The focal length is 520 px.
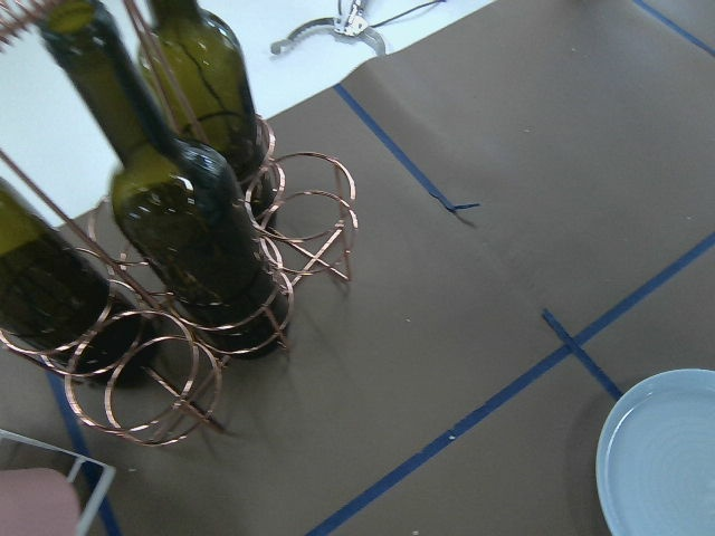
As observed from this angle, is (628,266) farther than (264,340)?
Yes

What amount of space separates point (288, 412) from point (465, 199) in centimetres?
27.6

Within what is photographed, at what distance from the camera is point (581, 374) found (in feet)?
1.492

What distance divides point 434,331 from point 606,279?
0.569 feet

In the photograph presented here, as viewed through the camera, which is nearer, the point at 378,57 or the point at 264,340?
the point at 264,340

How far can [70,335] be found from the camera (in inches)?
15.55

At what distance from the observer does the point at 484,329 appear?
1.559 ft

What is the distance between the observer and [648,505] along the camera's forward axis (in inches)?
15.96

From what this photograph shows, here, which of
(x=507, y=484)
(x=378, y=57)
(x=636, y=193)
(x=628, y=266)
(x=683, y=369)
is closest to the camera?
(x=507, y=484)

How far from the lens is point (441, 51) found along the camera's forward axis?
2.080 feet

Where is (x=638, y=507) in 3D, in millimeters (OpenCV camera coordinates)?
(220, 185, 405)

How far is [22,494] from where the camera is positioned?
0.335m

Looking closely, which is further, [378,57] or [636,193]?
[378,57]

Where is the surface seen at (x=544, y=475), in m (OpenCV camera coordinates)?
(0.151, 0.165, 0.420)

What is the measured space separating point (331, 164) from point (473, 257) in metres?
0.184

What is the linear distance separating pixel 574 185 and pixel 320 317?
0.978ft

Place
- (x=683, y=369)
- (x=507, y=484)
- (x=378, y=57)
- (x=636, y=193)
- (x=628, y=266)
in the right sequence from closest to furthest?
(x=507, y=484) → (x=683, y=369) → (x=628, y=266) → (x=636, y=193) → (x=378, y=57)

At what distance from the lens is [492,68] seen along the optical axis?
0.619m

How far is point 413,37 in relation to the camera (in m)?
0.655

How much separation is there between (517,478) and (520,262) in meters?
0.197

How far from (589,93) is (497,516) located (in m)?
0.468

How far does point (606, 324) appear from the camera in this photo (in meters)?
0.474

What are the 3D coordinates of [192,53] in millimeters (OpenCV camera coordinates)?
(-118, -156, 370)
